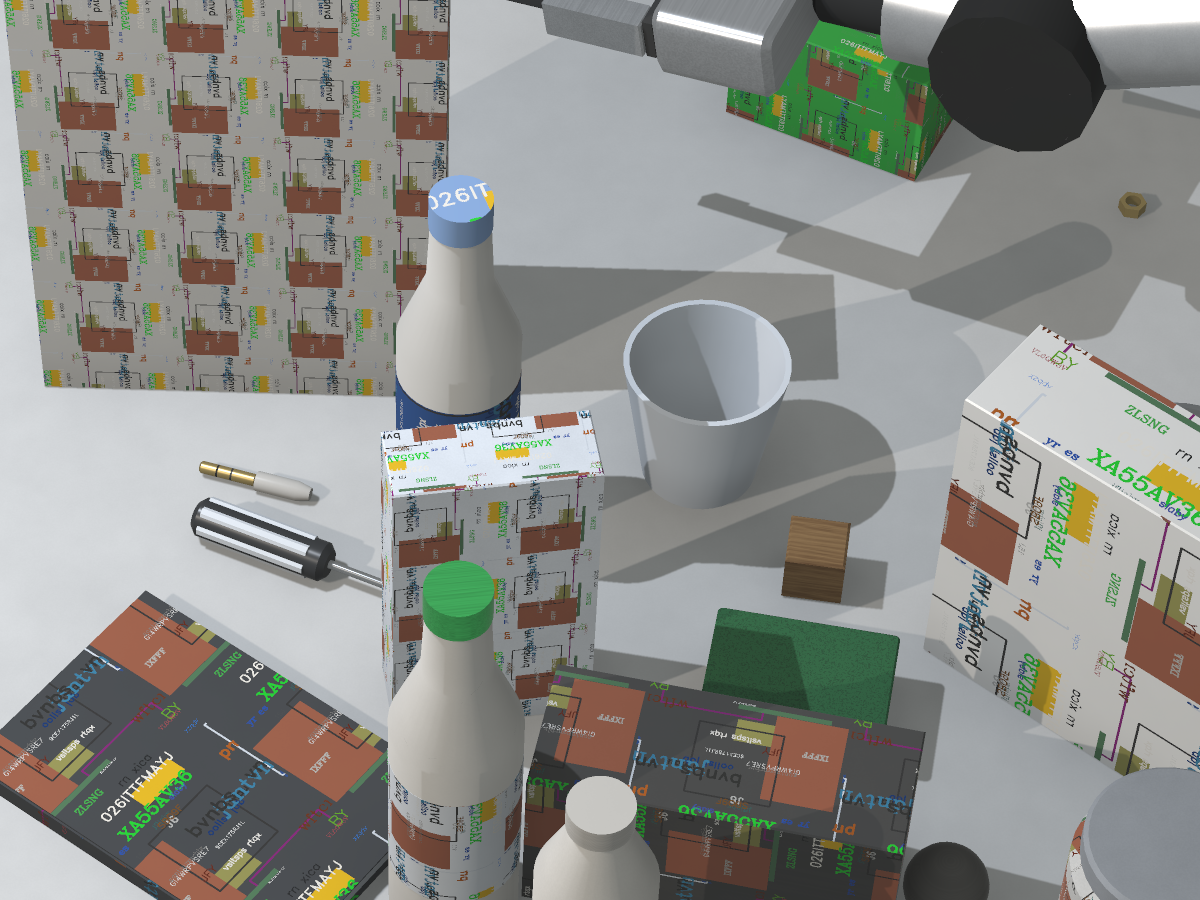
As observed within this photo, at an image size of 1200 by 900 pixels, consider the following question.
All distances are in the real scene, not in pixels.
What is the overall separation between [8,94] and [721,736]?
0.62 m

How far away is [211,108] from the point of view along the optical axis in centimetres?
185.4

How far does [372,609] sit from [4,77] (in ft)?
1.39

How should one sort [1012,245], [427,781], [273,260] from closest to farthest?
[427,781] < [273,260] < [1012,245]

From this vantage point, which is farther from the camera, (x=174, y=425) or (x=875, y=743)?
(x=174, y=425)

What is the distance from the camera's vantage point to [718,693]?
6.090 feet

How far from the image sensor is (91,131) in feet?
6.12

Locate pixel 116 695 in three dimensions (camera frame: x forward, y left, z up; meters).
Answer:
(1.869, 0.231, -0.117)

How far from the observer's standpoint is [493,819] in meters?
1.73

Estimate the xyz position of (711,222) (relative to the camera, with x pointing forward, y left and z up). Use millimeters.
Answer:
(2101, -60, 122)

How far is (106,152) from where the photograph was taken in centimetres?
187.7

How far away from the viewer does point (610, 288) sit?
2067mm

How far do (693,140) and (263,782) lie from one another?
0.49 meters

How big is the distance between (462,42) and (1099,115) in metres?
0.36

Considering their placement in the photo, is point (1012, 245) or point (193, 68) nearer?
point (193, 68)

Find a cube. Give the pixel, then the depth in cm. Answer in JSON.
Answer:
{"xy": [815, 559], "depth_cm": 191.6}

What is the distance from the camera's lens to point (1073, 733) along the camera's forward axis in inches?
74.00

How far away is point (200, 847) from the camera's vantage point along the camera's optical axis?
1814 mm

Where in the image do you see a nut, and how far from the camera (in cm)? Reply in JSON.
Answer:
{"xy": [1133, 200], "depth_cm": 211.9}
